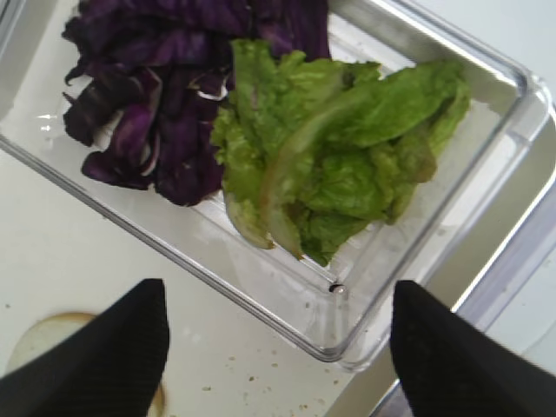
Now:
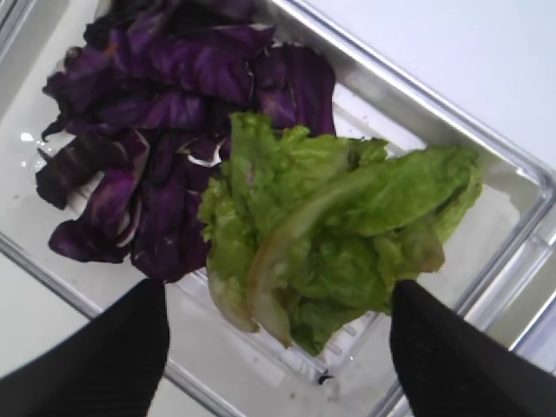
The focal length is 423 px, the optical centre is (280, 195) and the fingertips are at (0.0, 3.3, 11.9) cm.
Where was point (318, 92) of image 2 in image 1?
[313, 22]
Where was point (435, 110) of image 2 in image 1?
[420, 26]
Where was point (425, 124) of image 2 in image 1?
[413, 43]
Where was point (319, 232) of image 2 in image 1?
[320, 147]
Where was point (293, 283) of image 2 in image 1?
[300, 197]
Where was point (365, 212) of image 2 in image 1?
[361, 128]
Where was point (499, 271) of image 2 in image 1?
[479, 169]
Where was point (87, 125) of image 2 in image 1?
[104, 66]
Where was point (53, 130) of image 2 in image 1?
[75, 74]
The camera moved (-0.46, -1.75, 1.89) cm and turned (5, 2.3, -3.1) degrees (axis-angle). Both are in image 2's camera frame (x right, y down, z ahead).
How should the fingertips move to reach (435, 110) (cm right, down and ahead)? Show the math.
In image 1: (420, 26)
Lens distortion: small
Without the rotation = (420, 26) rotated by (-5, -2.3, 3.1) degrees = (405, 76)
Parallax in y = 76 - 110 = -34 px
Pixels from centre = 76 - 195 = -119 px
Depth = (focal length * move down - pixels from centre * move ahead) / parallax = (423 * (-1.75) - (-119) * 1.89) / (-34) = (-740.25 - (-224.91)) / (-34) = -515.34 / (-34) = 15.2 cm
Right of the camera = (x - centre x) * depth / focal length = (435 - 280) * 15.2 / 423 = 5.6 cm
Down from the camera = (y - centre y) * depth / focal length = (110 - 195) * 15.2 / 423 = -3.1 cm
From the fingertips = (right, down, depth) - fingertips = (5.6, -3.1, 15.2) - (0.0, 3.3, 11.9) = (5.6, -6.4, 3.3) cm
Between the fingers? no
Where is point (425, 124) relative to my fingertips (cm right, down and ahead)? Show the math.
In image 1: (413, 43)
Lens distortion: small
Without the rotation = (413, 43) rotated by (-5, -2.3, 3.1) degrees = (398, 92)
Parallax in y = 92 - 124 = -32 px
Pixels from centre = 92 - 195 = -103 px
Depth = (focal length * move down - pixels from centre * move ahead) / parallax = (423 * (-1.75) - (-103) * 1.89) / (-32) = (-740.25 - (-194.67)) / (-32) = -545.58 / (-32) = 17.0 cm
Right of the camera = (x - centre x) * depth / focal length = (425 - 280) * 17.0 / 423 = 5.8 cm
Down from the camera = (y - centre y) * depth / focal length = (124 - 195) * 17.0 / 423 = -2.9 cm
From the fingertips = (right, down, depth) - fingertips = (5.8, -2.9, 17.0) - (0.0, 3.3, 11.9) = (5.8, -6.2, 5.1) cm
Between the fingers? no
